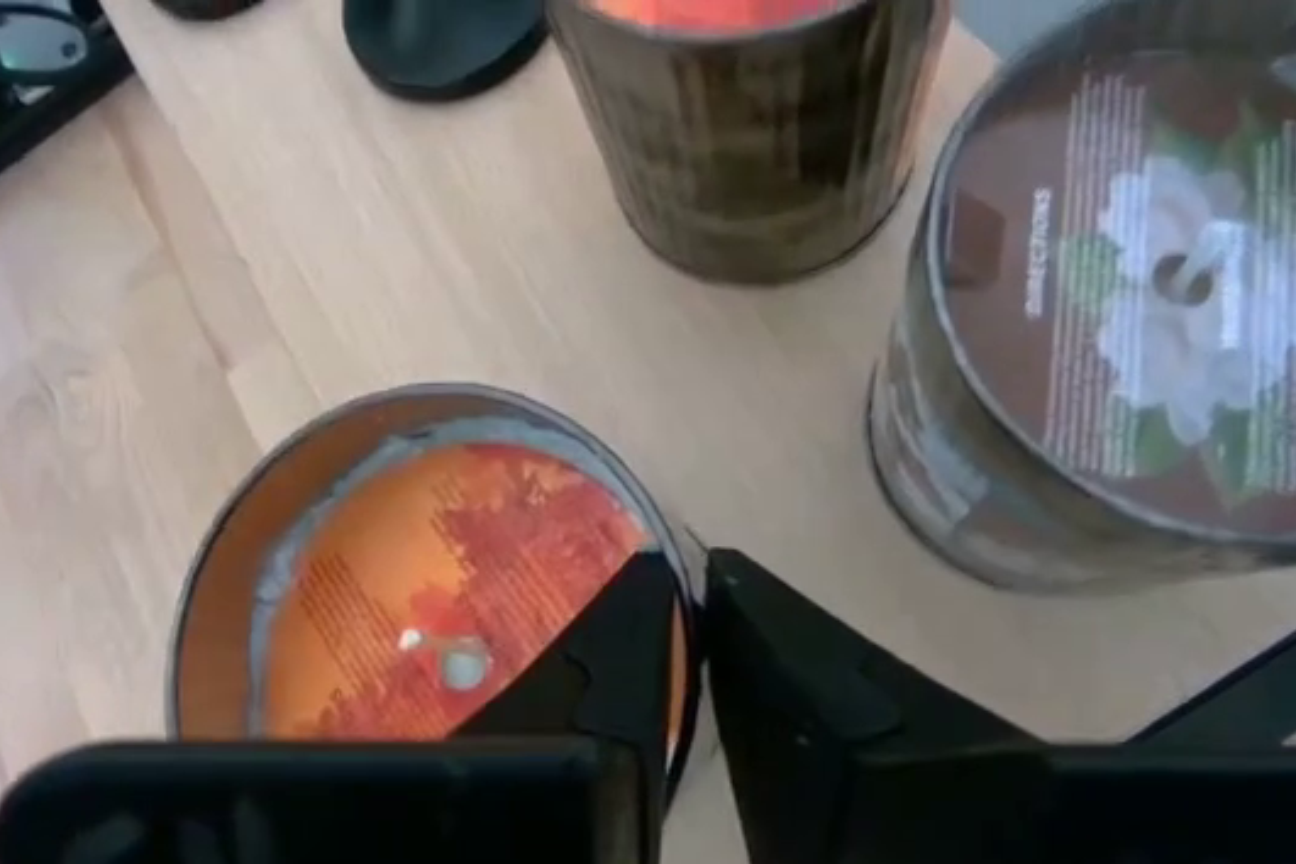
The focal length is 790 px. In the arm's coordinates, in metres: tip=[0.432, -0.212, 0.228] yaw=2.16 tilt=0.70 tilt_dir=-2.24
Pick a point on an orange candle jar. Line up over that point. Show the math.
Orange candle jar: pixel (408, 608)
Spot straight below the gripper: (774, 651)
Gap right in the picture ≈ -0.050 m
Gap up in the picture ≈ -0.001 m
Picture right, in the arm's axes = (cos(yaw), sin(yaw)) = (cos(2.16), sin(2.16)) = (-0.556, 0.831)
Picture up, in the arm's axes = (-sin(yaw), cos(yaw)) = (-0.831, -0.556)
Move = gap right · picture right + gap up · picture up = -0.050 · (-0.556, 0.831) + (-0.001) · (-0.831, -0.556) = (0.029, -0.041) m
Goal = tip + move = (0.432, -0.212) + (0.029, -0.041) = (0.461, -0.253) m
Length of the move = √(0.029² + (-0.041)²) = 0.050 m
Lined up already (within 0.02 m)? 0.050 ≥ 0.02, so no
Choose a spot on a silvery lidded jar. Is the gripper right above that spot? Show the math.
Silvery lidded jar: pixel (1143, 291)
Spot straight below the gripper: (774, 651)
Gap right in the picture ≈ 0.063 m
Gap up in the picture ≈ 0.036 m
Picture right, in the arm's axes = (cos(yaw), sin(yaw)) = (cos(2.16), sin(2.16)) = (-0.556, 0.831)
Picture up, in the arm's axes = (-sin(yaw), cos(yaw)) = (-0.831, -0.556)
Move = gap right · picture right + gap up · picture up = 0.063 · (-0.556, 0.831) + 0.036 · (-0.831, -0.556) = (-0.065, 0.032) m
Goal = tip + move = (0.432, -0.212) + (-0.065, 0.032) = (0.367, -0.180) m
Length of the move = √((-0.065)² + 0.032²) = 0.072 m
Lined up (within 0.02 m)? 0.072 ≥ 0.02, so no
